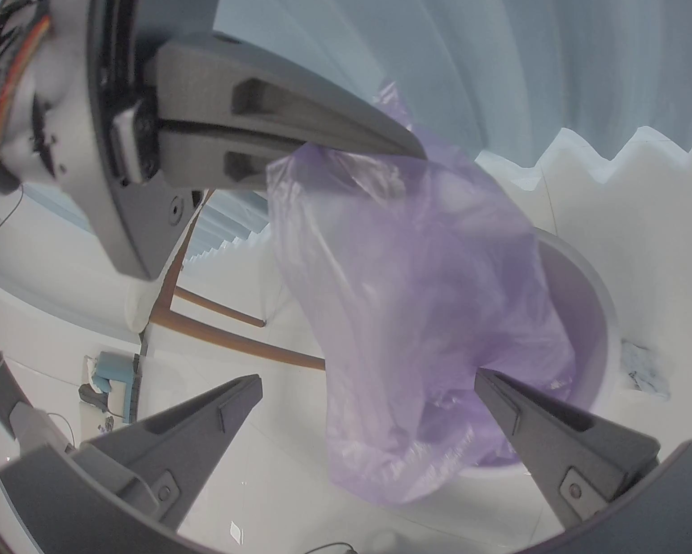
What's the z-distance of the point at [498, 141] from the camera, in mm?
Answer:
384 millimetres
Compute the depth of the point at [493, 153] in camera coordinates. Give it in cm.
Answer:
43 centimetres
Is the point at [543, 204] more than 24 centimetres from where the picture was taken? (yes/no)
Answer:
yes
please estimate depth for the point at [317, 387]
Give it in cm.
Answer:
57 centimetres
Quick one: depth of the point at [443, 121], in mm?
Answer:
336 millimetres
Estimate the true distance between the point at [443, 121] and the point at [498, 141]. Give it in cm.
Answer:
16 centimetres
